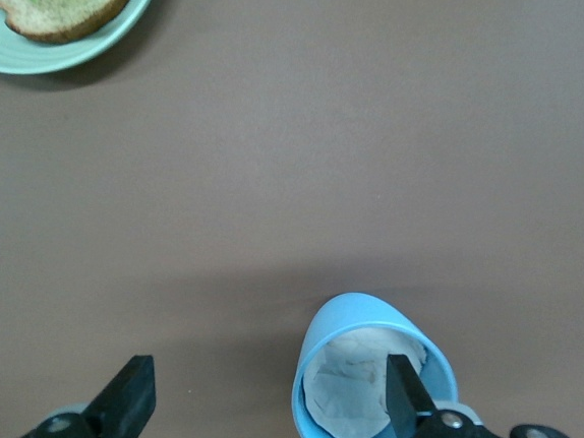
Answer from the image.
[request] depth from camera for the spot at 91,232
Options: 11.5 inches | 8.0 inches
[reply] 11.5 inches
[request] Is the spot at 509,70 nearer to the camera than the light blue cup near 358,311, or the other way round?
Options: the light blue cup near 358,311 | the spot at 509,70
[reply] the light blue cup near 358,311
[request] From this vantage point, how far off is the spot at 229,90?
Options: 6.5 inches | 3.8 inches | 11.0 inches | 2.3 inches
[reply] 11.0 inches
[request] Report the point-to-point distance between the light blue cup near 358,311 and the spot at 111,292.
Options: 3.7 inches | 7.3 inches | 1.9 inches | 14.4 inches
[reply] 7.3 inches
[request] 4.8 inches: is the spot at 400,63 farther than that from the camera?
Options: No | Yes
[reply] Yes
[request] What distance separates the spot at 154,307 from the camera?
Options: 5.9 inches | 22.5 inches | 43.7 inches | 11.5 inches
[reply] 11.5 inches
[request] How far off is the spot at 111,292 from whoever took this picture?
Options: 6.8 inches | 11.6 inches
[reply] 11.6 inches
